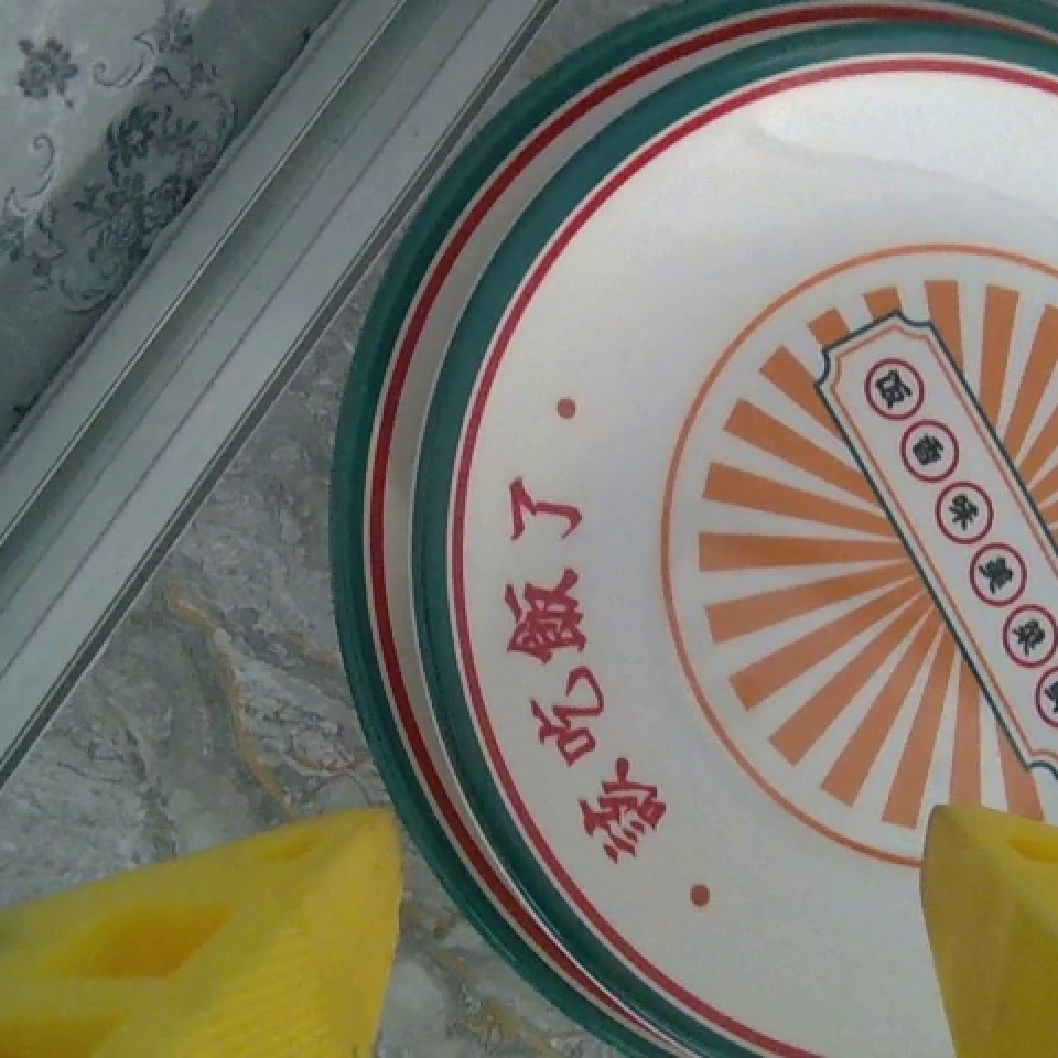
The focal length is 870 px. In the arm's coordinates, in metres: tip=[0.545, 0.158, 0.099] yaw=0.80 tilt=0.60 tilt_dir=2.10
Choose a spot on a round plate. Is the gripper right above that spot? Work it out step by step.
Round plate: pixel (596, 397)
Where the gripper would land: (610, 787)
Gap right in the picture ~ -0.003 m
Gap up in the picture ~ 0.062 m
Picture right, in the arm's axes = (cos(yaw), sin(yaw)) = (cos(0.80), sin(0.80)) = (0.697, 0.717)
Picture up, in the arm's axes = (-sin(yaw), cos(yaw)) = (-0.717, 0.697)
Move = gap right * picture right + gap up * picture up = -0.003 * (0.697, 0.717) + 0.062 * (-0.717, 0.697) = (-0.047, 0.041) m
Goal = tip + move = (0.545, 0.158) + (-0.047, 0.041) = (0.498, 0.199) m
Distance to move = sqrt((-0.047)**2 + 0.041**2) = 0.062 m
Lined up (within 0.02 m)? 0.062 >= 0.02, so no
